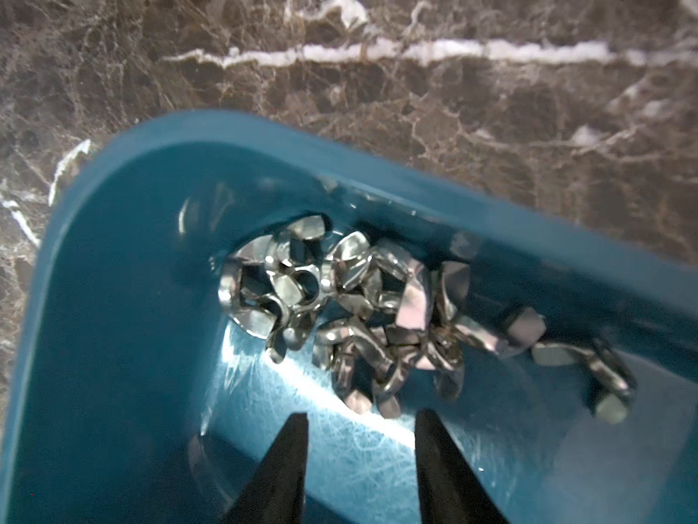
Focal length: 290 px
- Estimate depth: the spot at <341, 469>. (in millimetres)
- approximately 124 millimetres
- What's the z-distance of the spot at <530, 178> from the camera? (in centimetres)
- approximately 10.1 centimetres
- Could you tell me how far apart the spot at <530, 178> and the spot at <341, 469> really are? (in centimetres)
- approximately 13.0 centimetres
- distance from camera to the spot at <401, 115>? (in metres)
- approximately 0.111 metres
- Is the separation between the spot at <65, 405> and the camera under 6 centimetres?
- no
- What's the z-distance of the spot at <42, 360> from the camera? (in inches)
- approximately 2.8 inches
